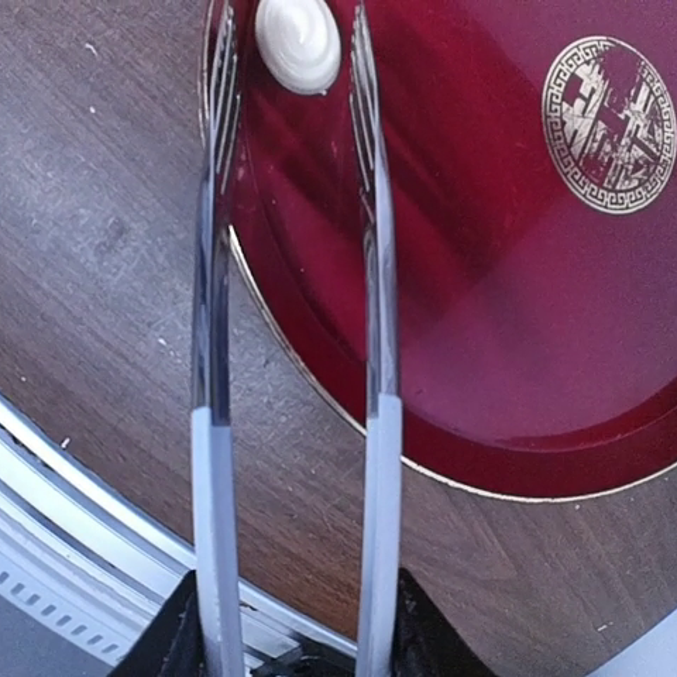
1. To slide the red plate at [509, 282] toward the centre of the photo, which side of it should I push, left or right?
right
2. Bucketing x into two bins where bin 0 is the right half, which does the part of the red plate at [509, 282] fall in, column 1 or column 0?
column 0
